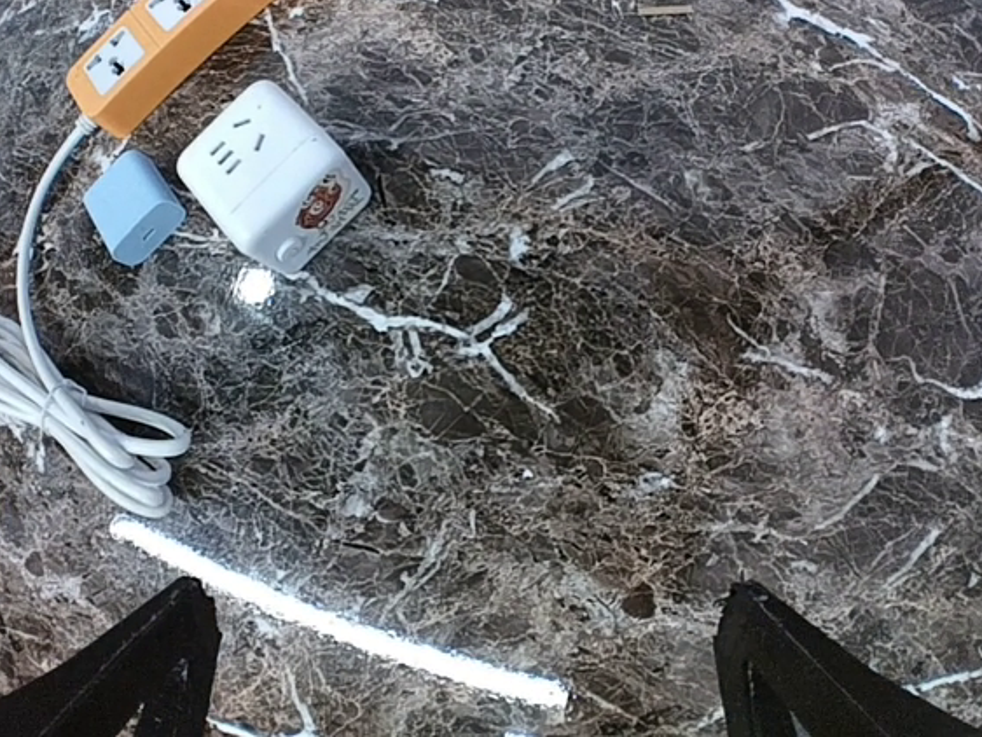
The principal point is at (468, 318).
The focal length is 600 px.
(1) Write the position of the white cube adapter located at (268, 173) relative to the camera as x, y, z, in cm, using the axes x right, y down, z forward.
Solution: (-7.8, -5.7, 22.0)
